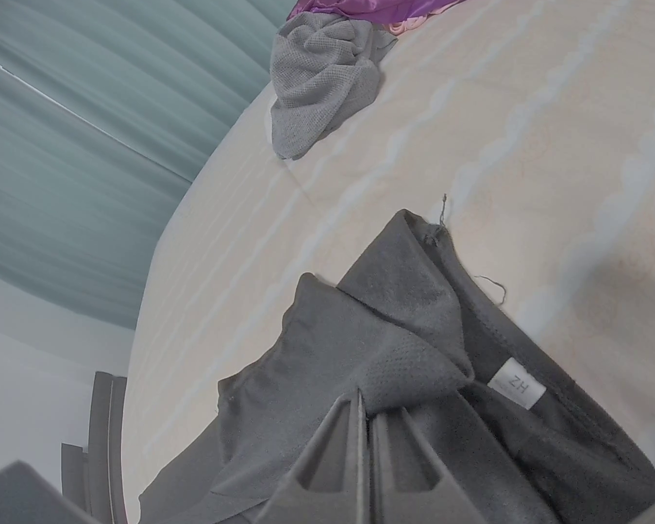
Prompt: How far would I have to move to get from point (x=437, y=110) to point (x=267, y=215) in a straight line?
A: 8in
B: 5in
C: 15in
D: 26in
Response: A: 8in

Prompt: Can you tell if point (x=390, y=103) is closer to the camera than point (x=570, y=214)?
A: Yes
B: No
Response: B: No

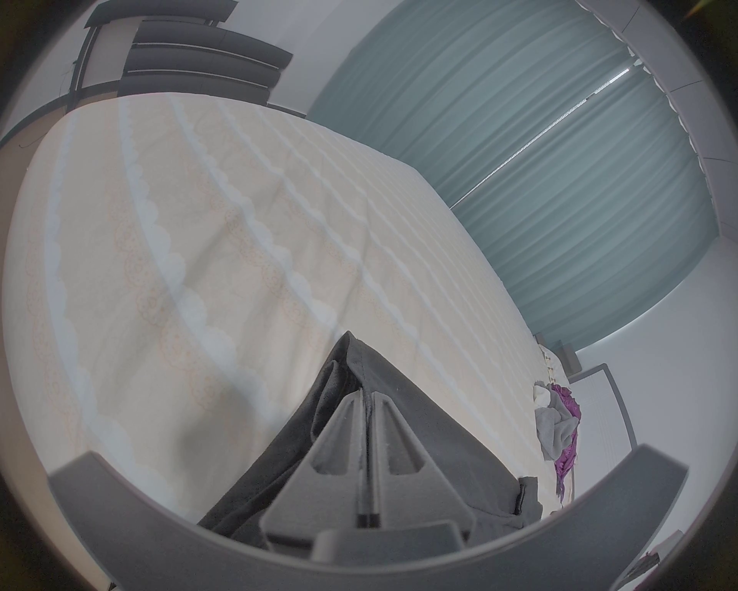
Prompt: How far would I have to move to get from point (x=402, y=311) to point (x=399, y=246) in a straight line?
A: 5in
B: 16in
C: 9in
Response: A: 5in

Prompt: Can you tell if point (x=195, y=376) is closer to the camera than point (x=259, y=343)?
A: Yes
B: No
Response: A: Yes

